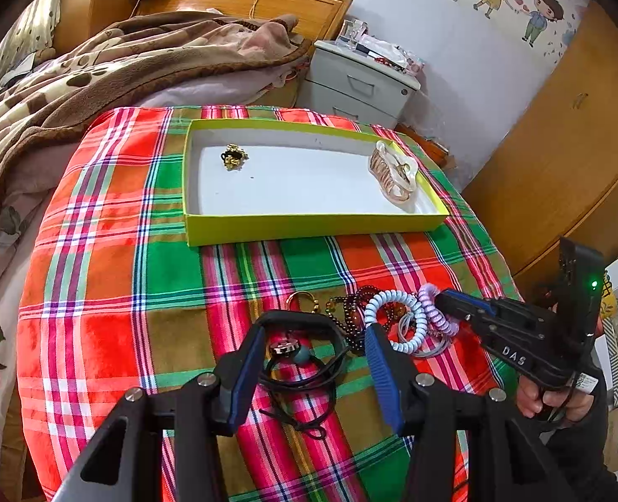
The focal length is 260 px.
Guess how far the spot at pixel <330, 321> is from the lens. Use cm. roughly 16.7cm
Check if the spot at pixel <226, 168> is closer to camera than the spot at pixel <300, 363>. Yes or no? no
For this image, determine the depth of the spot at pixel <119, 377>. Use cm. roughly 11.1cm
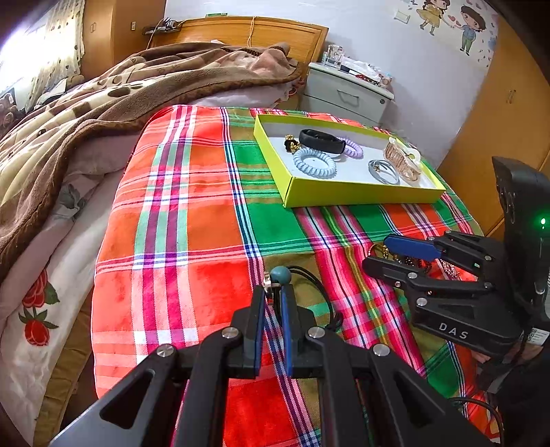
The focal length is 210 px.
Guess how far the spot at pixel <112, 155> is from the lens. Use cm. roughly 28.7cm
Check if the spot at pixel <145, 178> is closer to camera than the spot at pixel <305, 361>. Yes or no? no
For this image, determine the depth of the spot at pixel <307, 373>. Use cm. roughly 6.5cm
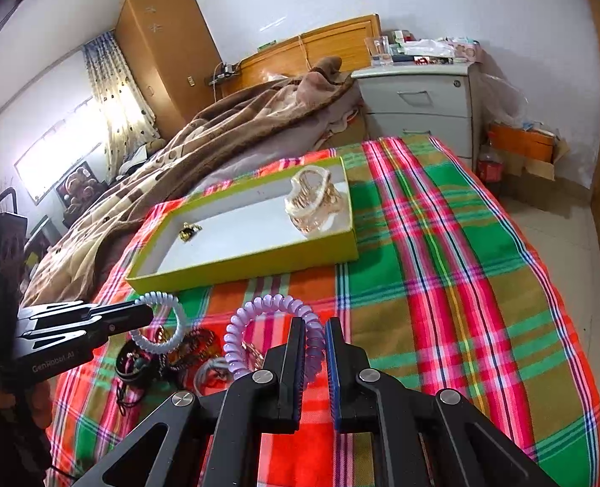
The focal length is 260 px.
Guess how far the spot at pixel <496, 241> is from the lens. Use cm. roughly 17.5cm
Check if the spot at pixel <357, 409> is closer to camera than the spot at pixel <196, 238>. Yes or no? yes
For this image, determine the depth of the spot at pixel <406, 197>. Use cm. roughly 25.5cm
